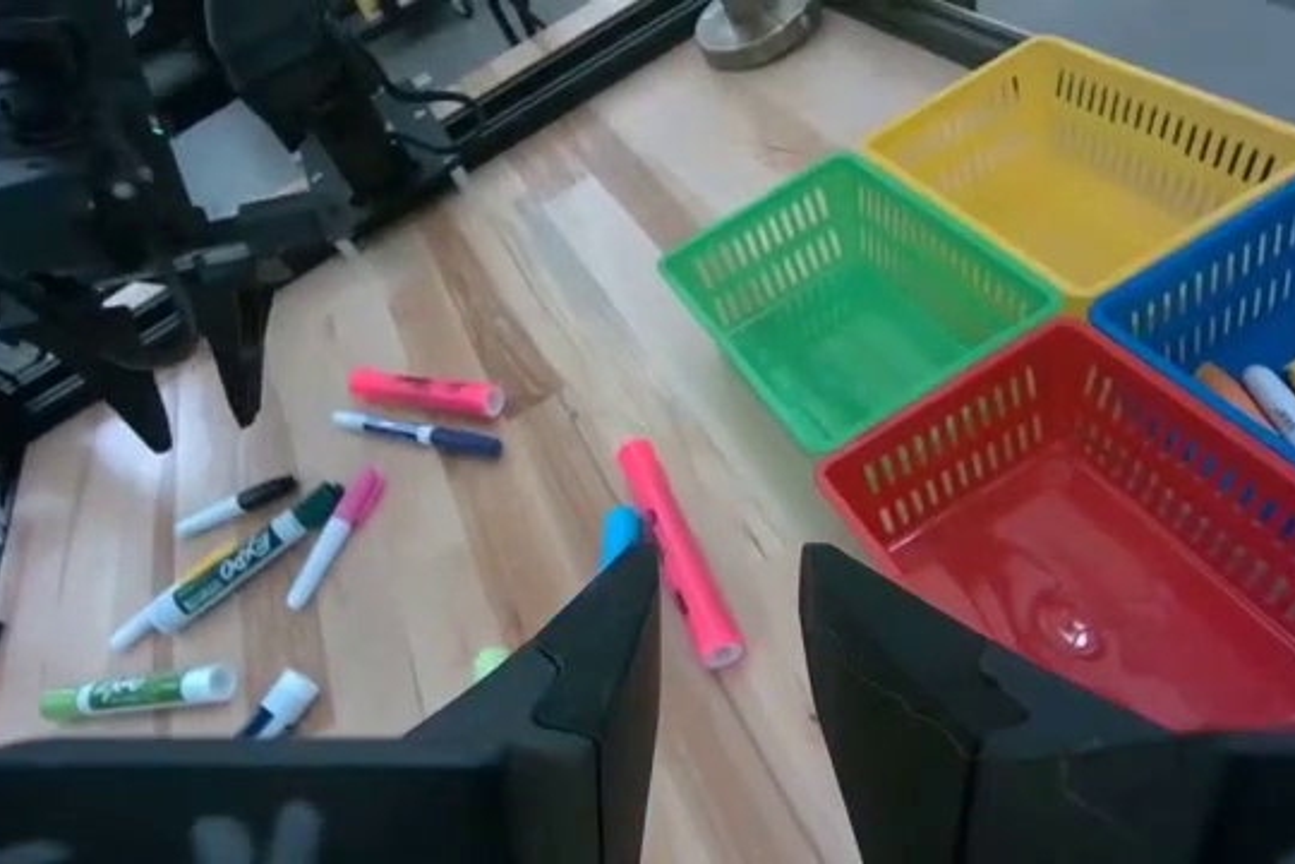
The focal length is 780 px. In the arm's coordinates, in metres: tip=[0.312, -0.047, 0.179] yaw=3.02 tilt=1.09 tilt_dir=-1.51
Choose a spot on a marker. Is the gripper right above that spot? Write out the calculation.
Marker: pixel (360, 500)
Spot straight below the gripper: (878, 860)
Gap right in the picture ~ -0.247 m
Gap up in the picture ~ 0.192 m
Picture right, in the arm's axes = (cos(yaw), sin(yaw)) = (cos(3.02), sin(3.02)) = (-0.993, 0.121)
Picture up, in the arm's axes = (-sin(yaw), cos(yaw)) = (-0.121, -0.993)
Move = gap right * picture right + gap up * picture up = -0.247 * (-0.993, 0.121) + 0.192 * (-0.121, -0.993) = (0.222, -0.221) m
New position = tip + move = (0.312, -0.047) + (0.222, -0.221) = (0.534, -0.268) m
Length of the move = sqrt(0.222**2 + (-0.221)**2) = 0.313 m
Lined up (within 0.02 m)? 0.313 >= 0.02, so no
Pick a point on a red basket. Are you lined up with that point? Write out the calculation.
Red basket: pixel (1053, 500)
Spot straight below the gripper: (878, 860)
Gap right in the picture ~ 0.088 m
Gap up in the picture ~ 0.119 m
Picture right, in the arm's axes = (cos(yaw), sin(yaw)) = (cos(3.02), sin(3.02)) = (-0.993, 0.121)
Picture up, in the arm's axes = (-sin(yaw), cos(yaw)) = (-0.121, -0.993)
Move = gap right * picture right + gap up * picture up = 0.088 * (-0.993, 0.121) + 0.119 * (-0.121, -0.993) = (-0.102, -0.108) m
New position = tip + move = (0.312, -0.047) + (-0.102, -0.108) = (0.210, -0.155) m
Length of the move = sqrt((-0.102)**2 + (-0.108)**2) = 0.149 m
Lined up (within 0.02 m)? 0.149 >= 0.02, so no
